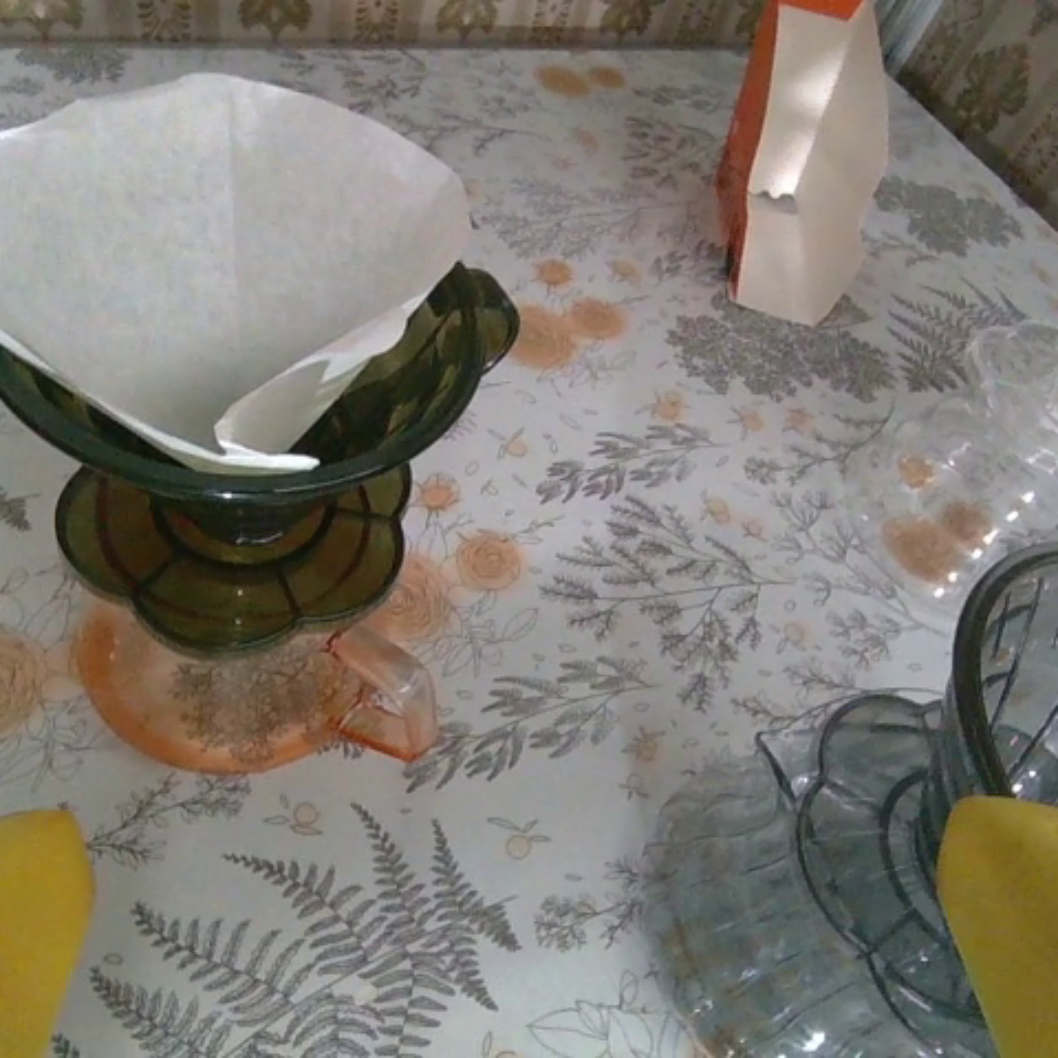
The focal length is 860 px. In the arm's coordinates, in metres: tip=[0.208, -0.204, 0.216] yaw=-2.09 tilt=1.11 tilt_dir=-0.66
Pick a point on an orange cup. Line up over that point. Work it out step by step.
Orange cup: at (258, 695)
Going straight down, the gripper lands at: (335, 1046)
Gap right in the image ≈ -0.038 m
Gap up in the image ≈ 0.107 m
Image right, in the arm's axes = (cos(yaw), sin(yaw)) = (cos(-2.09), sin(-2.09)) = (-0.496, -0.868)
Image up, in the arm's axes = (-sin(yaw), cos(yaw)) = (0.868, -0.496)
Move = gap right × image right + gap up × image up = -0.038 × (-0.496, -0.868) + 0.107 × (0.868, -0.496) = (0.112, -0.020) m
Target = tip + move = (0.208, -0.204) + (0.112, -0.020) = (0.320, -0.224) m
Distance to move = √(0.112² + (-0.020)²) = 0.114 m
Already lined up (within 0.02 m)? 0.114 ≥ 0.02, so no
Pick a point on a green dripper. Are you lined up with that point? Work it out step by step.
Green dripper: at (258, 474)
Going straight down, the gripper lands at: (335, 1046)
Gap right in the image ≈ -0.038 m
Gap up in the image ≈ 0.077 m
Image right, in the arm's axes = (cos(yaw), sin(yaw)) = (cos(-2.09), sin(-2.09)) = (-0.496, -0.868)
Image up, in the arm's axes = (-sin(yaw), cos(yaw)) = (0.868, -0.496)
Move = gap right × image right + gap up × image up = -0.038 × (-0.496, -0.868) + 0.077 × (0.868, -0.496) = (0.086, -0.005) m
Target = tip + move = (0.208, -0.204) + (0.086, -0.005) = (0.294, -0.209) m
Distance to move = √(0.086² + (-0.005)²) = 0.086 m
Lined up (within 0.02 m)? 0.086 ≥ 0.02, so no
